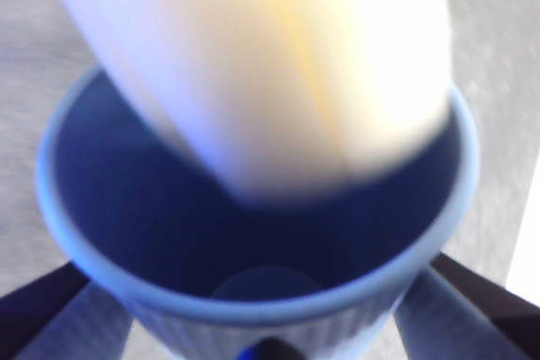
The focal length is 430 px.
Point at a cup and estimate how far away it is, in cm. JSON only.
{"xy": [257, 272], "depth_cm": 16.1}
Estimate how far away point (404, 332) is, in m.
0.105
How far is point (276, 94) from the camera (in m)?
0.119
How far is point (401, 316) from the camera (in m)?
0.105
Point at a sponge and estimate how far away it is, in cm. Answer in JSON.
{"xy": [267, 44], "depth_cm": 11.4}
